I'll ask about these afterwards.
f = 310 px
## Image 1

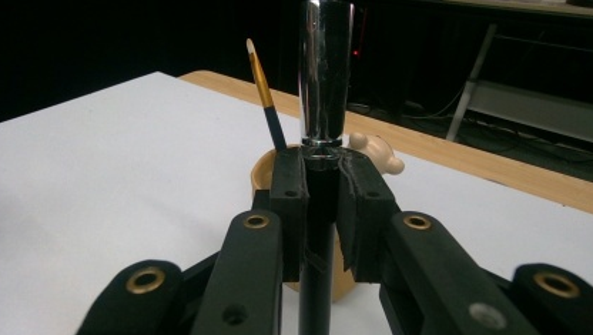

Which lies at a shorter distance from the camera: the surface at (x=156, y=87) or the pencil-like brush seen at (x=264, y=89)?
the pencil-like brush seen at (x=264, y=89)
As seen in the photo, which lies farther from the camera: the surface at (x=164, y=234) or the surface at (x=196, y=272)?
the surface at (x=164, y=234)
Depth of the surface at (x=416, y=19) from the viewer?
57.1 inches
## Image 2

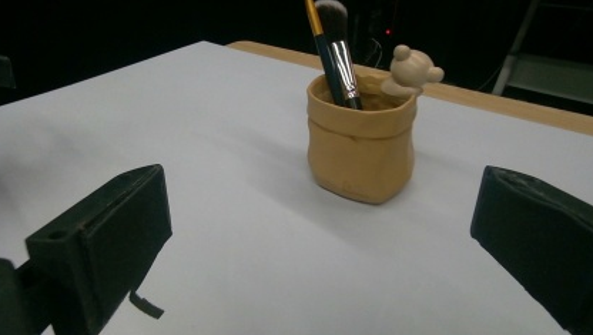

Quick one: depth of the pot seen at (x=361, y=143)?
8.1 inches
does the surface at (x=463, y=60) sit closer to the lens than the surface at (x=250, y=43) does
no
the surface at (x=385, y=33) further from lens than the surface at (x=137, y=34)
yes
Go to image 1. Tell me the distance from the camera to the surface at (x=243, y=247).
2.4 inches
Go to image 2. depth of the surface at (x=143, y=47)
43.9 inches
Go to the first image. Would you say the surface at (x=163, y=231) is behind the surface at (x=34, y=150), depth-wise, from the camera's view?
no
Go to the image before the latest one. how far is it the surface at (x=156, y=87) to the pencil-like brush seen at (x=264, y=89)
14.7 inches
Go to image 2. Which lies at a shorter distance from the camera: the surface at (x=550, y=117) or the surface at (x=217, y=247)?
the surface at (x=217, y=247)
